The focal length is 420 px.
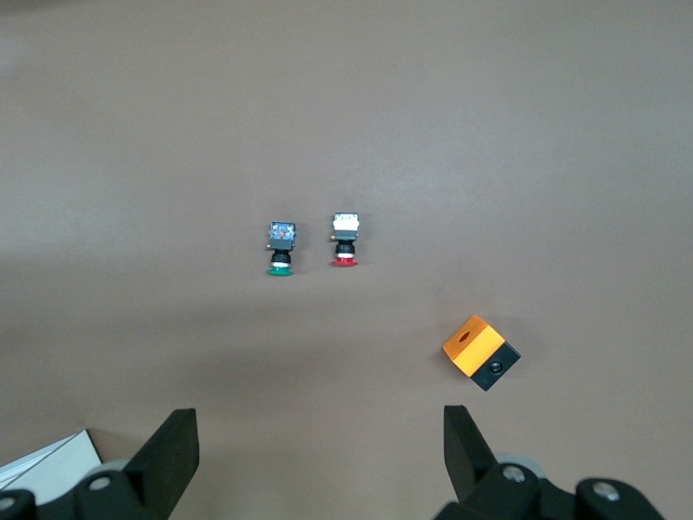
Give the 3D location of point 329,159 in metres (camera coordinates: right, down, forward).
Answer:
(-0.030, -0.156, 0.641)

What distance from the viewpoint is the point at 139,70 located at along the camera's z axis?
635 millimetres

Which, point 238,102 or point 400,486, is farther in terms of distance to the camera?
point 400,486

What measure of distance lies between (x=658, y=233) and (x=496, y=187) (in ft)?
0.855

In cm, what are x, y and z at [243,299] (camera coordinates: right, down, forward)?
(-16.8, 6.0, 66.4)

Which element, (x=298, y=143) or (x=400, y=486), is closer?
(x=298, y=143)

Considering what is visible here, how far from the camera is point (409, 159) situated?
0.638m

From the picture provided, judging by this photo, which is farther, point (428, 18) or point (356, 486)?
point (356, 486)

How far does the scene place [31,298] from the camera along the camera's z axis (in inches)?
26.38

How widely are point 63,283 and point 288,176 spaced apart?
0.403 metres

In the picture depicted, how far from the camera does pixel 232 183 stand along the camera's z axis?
2.126ft

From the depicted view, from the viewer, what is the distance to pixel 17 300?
671 mm

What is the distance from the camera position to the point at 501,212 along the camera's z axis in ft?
2.105

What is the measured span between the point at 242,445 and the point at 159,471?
2.061ft

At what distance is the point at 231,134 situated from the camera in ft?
2.102

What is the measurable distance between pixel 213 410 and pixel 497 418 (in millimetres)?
460

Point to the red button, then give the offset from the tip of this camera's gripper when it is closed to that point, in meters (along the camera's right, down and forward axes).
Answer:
(345,238), offset (0.006, -0.094, 0.464)

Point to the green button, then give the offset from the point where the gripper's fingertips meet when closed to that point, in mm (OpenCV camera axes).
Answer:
(280, 247), offset (-92, -81, 466)

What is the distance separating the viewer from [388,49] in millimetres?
623
